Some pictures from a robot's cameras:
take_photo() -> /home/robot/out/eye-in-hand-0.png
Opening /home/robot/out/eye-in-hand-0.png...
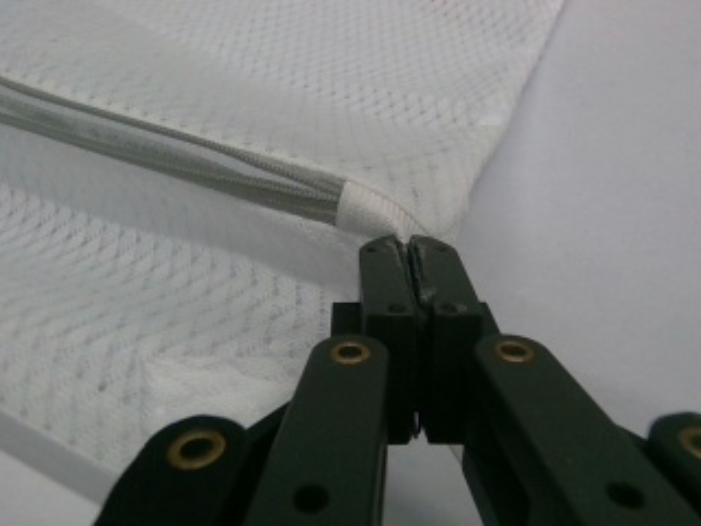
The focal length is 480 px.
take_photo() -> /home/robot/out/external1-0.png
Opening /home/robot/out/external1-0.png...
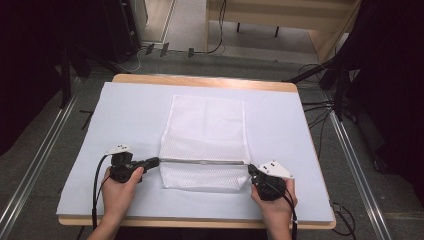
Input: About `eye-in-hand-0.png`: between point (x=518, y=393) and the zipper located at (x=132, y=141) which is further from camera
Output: The zipper located at (x=132, y=141)
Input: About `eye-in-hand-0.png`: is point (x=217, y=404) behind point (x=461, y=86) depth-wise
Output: No
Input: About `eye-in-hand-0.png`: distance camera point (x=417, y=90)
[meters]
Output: 0.212 m
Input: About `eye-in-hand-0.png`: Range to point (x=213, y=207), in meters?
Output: 0.165 m
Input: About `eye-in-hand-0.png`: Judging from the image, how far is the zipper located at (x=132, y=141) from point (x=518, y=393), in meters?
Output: 0.165 m
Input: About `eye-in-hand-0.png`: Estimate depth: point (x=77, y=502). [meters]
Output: 0.108 m
